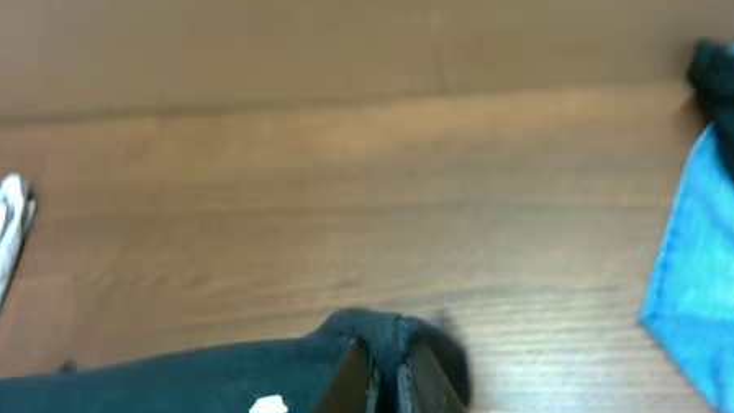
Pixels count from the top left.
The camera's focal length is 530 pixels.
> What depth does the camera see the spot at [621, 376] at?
~469 mm
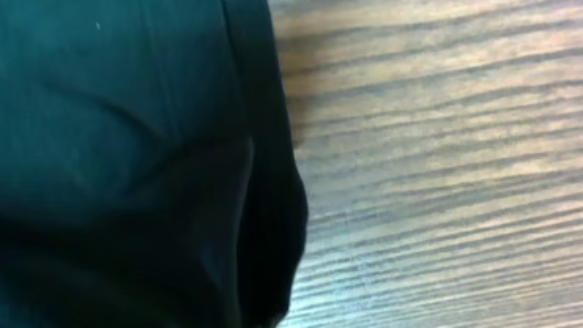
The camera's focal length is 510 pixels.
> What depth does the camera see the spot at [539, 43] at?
~163 mm
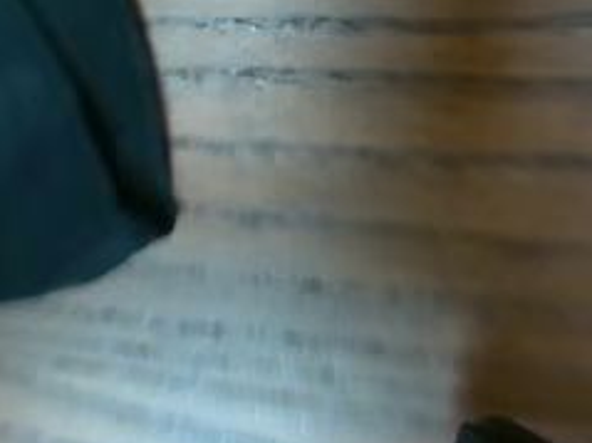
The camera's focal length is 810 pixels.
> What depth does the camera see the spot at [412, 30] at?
~95 mm
